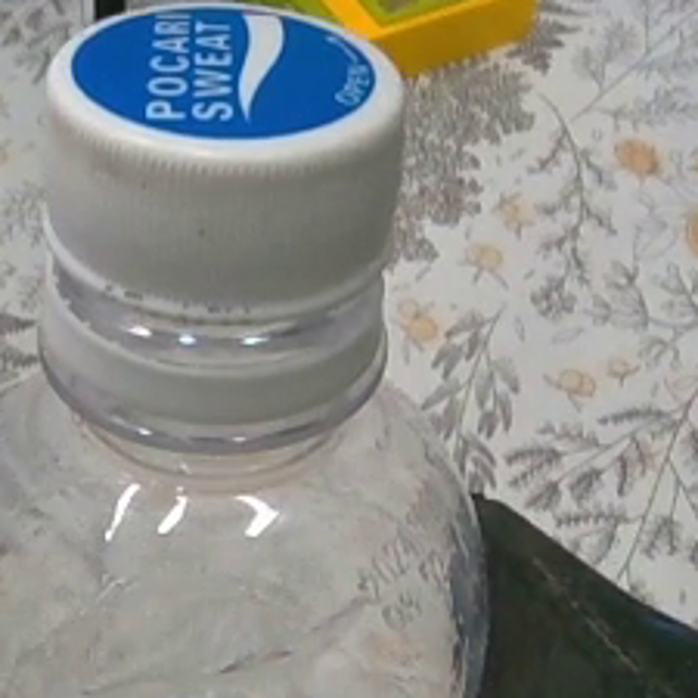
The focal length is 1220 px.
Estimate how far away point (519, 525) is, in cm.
12.8
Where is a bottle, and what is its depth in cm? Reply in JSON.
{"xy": [206, 572], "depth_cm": 11.0}
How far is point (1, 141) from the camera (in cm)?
54.4
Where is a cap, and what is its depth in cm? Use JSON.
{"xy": [228, 138], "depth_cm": 9.1}
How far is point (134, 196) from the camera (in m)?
0.093
